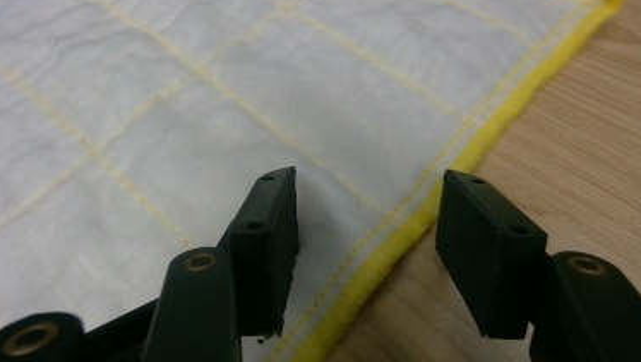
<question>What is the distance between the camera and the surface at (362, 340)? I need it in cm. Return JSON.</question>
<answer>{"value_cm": 9.9}</answer>
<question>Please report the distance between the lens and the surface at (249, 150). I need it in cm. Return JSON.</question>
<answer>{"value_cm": 12.4}</answer>
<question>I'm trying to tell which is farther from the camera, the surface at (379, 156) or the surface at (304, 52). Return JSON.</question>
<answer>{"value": "surface at (304, 52)"}</answer>
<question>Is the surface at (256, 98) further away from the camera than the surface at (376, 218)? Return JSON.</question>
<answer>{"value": true}</answer>
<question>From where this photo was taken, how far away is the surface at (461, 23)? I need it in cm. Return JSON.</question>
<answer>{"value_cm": 15.1}</answer>
